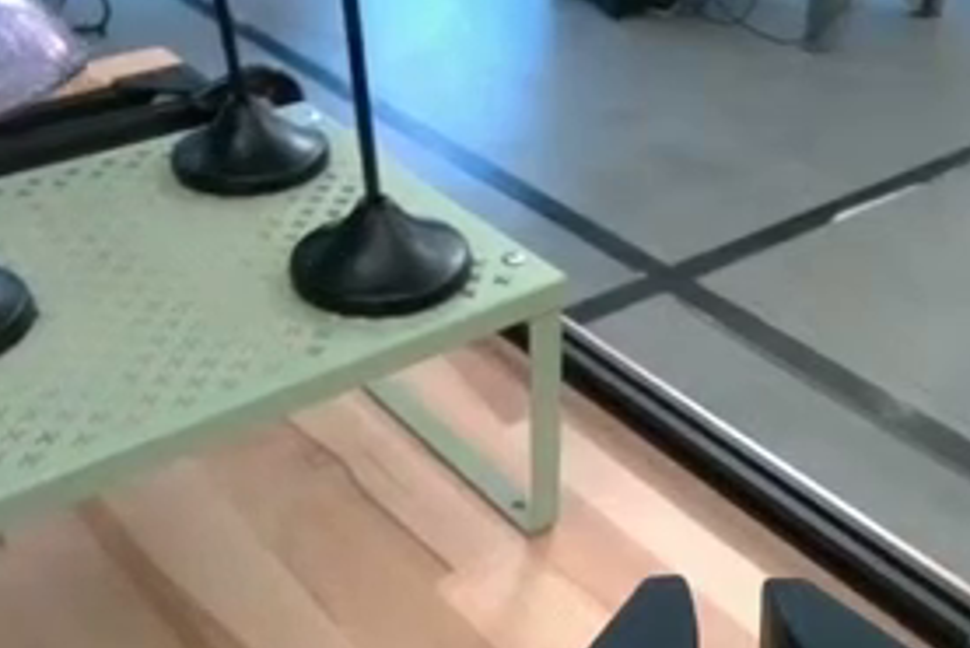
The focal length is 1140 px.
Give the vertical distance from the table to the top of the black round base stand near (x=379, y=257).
160 mm
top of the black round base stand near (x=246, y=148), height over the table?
161 mm
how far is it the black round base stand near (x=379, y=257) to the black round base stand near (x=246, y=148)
116 mm
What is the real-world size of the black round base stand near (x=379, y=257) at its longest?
67 mm
